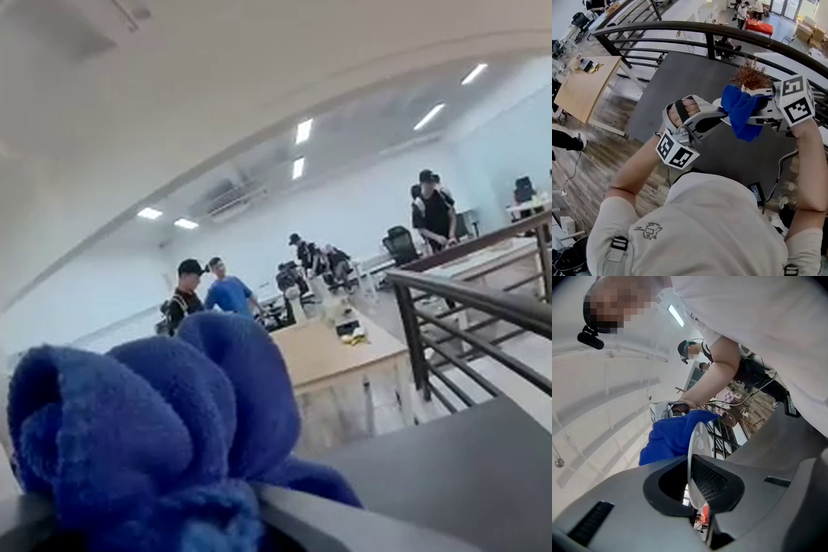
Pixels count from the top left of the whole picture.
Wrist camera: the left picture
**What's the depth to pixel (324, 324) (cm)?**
Around 222.7 cm

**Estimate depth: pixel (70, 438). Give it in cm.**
Around 4.5 cm

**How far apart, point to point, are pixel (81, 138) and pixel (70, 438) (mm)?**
Around 2511 mm

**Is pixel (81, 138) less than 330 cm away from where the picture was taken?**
Yes

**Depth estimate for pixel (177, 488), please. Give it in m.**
Around 0.056 m

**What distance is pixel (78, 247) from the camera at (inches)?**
Around 76.1 in

